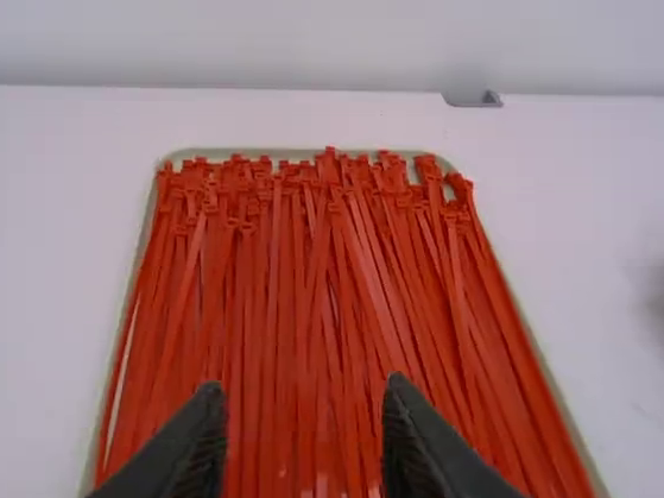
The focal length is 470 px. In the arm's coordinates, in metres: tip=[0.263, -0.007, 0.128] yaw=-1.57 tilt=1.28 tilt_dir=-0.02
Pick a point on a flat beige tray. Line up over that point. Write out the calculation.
Flat beige tray: at (175, 158)
Spot straight below the gripper: below the image
Gap right in the image ≈ -0.105 m
Gap up in the image ≈ 0.299 m
Image right, in the arm's axes = (cos(yaw), sin(yaw)) = (cos(-1.57), sin(-1.57)) = (0.001, -1.000)
Image up, in the arm's axes = (-sin(yaw), cos(yaw)) = (1.000, 0.001)
Move = gap right · image right + gap up · image up = -0.105 · (0.001, -1.000) + 0.299 · (1.000, 0.001) = (0.299, 0.105) m
Goal = tip + move = (0.263, -0.007) + (0.299, 0.105) = (0.562, 0.098) m
Distance to move = √(0.299² + 0.105²) = 0.317 m
Lined up to begin with (within 0.02 m)? 0.317 ≥ 0.02, so no
